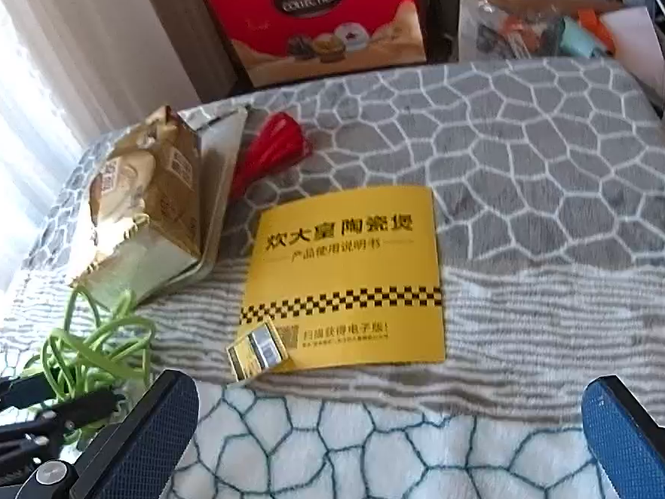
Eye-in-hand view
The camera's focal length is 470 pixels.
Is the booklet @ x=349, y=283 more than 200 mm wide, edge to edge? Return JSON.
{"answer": false}

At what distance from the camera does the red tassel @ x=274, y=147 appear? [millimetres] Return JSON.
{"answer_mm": 342}

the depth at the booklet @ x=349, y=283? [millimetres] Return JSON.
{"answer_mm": 262}

